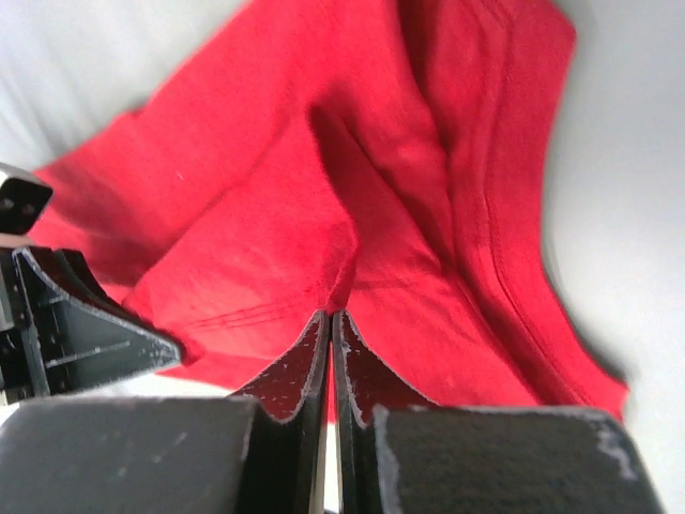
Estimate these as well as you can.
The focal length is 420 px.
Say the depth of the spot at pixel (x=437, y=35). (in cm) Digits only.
14.2
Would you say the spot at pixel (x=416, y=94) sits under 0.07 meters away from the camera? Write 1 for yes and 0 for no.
0
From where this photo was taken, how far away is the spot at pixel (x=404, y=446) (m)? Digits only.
0.032
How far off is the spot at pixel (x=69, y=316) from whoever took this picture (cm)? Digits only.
26.8
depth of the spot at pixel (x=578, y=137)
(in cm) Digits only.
14.1
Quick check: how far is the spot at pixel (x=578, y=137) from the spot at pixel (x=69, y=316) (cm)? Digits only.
29.7
